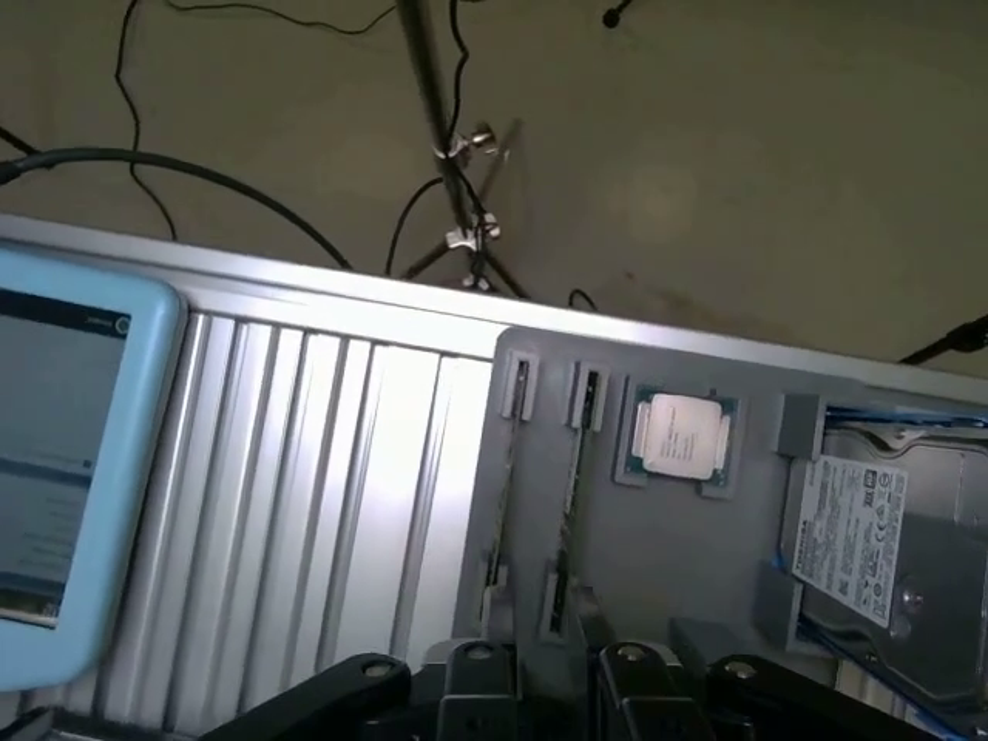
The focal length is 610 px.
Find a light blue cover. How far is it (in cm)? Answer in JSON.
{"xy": [133, 479], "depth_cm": 31.1}
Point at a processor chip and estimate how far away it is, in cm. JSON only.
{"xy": [681, 437], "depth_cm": 31.6}
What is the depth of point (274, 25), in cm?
122.6
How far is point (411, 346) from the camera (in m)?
0.344
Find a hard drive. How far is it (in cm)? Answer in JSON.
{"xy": [865, 542], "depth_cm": 24.9}
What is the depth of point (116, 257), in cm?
34.5
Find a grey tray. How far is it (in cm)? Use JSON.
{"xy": [666, 554], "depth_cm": 32.7}
